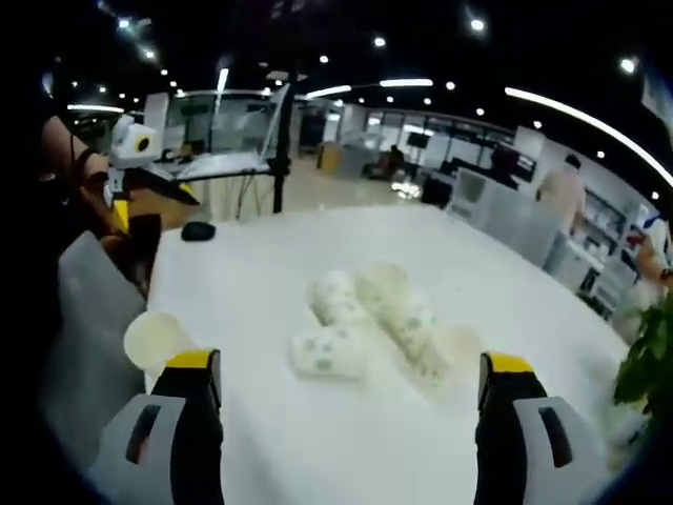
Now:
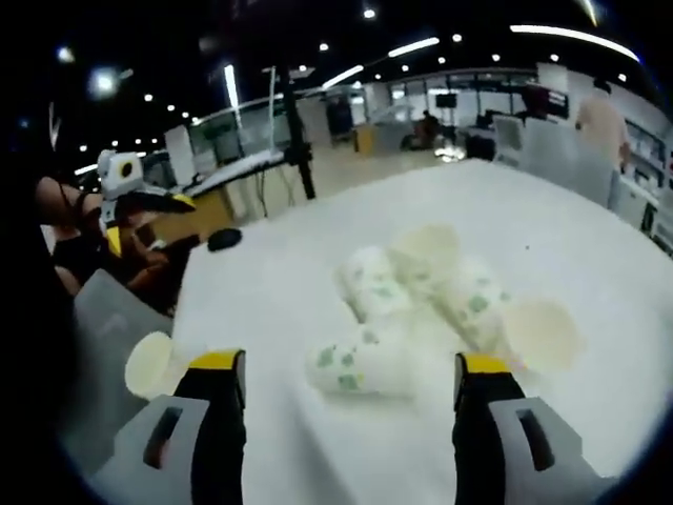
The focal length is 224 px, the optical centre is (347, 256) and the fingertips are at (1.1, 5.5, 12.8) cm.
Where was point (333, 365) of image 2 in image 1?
[315, 350]
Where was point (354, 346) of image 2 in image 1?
[332, 339]
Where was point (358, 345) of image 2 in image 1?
[334, 339]
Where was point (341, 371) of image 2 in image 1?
[321, 355]
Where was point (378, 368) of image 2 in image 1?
[347, 355]
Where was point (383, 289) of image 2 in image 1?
[349, 303]
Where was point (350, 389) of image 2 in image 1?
[323, 371]
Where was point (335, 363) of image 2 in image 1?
[318, 349]
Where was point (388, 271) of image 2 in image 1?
[352, 291]
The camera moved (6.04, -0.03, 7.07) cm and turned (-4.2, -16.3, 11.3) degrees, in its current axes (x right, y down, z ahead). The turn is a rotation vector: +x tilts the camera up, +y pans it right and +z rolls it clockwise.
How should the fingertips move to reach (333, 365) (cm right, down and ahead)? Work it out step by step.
In image 1: (315, 350)
Lens distortion: small
With the camera's turn undone = (315, 350) rotated by (4.2, 16.3, -11.3) degrees = (396, 330)
Shift in x = 396 - 333 = 63 px
Pixels from centre = 396 - 347 = 49 px
Depth = (focal length * move right - pixels from centre * move ahead) / shift = (224 * 6.04 - 49 * 7.07) / 63 = (1352.96 - 346.43) / 63 = 1006.53 / 63 = 16.0 cm
Right of the camera ~ -1.1 cm
Down from the camera ~ 8.5 cm
Offset = (right, down, depth) - fingertips = (-1.1, 8.5, 16.0) - (1.1, 5.5, 12.8) = (-2.2, 3.0, 3.2) cm
Between the fingers? no
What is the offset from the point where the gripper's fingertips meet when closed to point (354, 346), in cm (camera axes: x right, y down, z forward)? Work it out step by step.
In image 1: (332, 339)
Lens distortion: small
With the camera's turn undone = (332, 339) rotated by (4.2, 16.3, -11.3) degrees = (411, 318)
Shift in x = 411 - 354 = 57 px
Pixels from centre = 411 - 347 = 64 px
Depth = (focal length * move right - pixels from centre * move ahead) / shift = (224 * 6.04 - 64 * 7.07) / 57 = (1352.96 - 452.48) / 57 = 900.48 / 57 = 15.8 cm
Right of the camera ~ 0.6 cm
Down from the camera ~ 6.8 cm
Offset = (right, down, depth) - fingertips = (0.6, 6.8, 15.8) - (1.1, 5.5, 12.8) = (-0.5, 1.3, 3.0) cm
Between the fingers? no
